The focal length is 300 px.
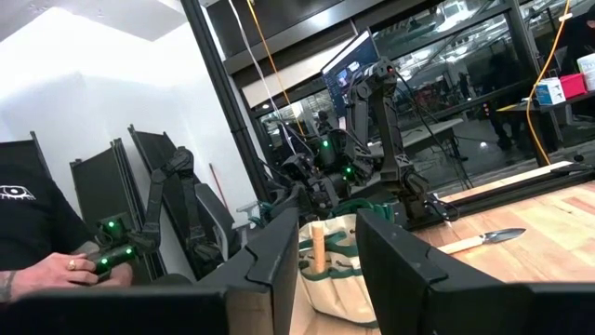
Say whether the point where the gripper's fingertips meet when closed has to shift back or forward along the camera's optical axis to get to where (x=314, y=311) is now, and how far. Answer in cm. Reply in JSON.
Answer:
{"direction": "forward", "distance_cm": 45.3}

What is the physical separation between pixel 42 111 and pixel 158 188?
285.4 centimetres

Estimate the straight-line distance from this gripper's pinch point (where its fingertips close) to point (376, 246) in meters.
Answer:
0.027

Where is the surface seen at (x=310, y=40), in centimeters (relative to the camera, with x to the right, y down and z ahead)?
(8.9, -150.7, 353.2)

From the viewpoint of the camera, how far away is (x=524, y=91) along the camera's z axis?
3.415m

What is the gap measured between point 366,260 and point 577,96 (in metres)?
2.686

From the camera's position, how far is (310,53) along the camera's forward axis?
11.668ft

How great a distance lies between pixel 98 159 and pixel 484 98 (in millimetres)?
4180

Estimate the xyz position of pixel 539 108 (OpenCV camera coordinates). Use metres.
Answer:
(1.677, -0.427, 2.112)

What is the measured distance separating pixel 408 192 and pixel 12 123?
3650 millimetres

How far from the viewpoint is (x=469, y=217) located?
0.700 meters

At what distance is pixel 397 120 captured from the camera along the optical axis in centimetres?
74.3

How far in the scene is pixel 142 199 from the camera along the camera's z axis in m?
2.866

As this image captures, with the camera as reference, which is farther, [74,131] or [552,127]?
[552,127]

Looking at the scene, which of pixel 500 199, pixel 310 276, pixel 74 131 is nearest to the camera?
pixel 310 276

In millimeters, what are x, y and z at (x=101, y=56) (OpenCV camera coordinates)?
(-1992, -1109, 2939)

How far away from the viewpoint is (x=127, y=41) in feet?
10.727

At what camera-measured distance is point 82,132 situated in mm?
2795

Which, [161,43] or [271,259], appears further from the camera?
[161,43]

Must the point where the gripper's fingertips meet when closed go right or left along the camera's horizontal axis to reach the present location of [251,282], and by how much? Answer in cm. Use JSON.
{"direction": "left", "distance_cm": 2.0}

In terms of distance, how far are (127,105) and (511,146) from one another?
4.285 m

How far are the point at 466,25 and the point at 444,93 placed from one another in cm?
78.5

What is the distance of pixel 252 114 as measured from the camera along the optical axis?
12.387 ft

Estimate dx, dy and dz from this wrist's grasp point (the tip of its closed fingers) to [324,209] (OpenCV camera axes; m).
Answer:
(0.030, 0.059, 0.462)

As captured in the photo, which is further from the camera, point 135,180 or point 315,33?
point 315,33

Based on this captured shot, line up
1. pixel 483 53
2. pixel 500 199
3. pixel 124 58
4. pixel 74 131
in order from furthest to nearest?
pixel 483 53 > pixel 124 58 > pixel 74 131 > pixel 500 199

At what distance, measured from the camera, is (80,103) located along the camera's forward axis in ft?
9.068
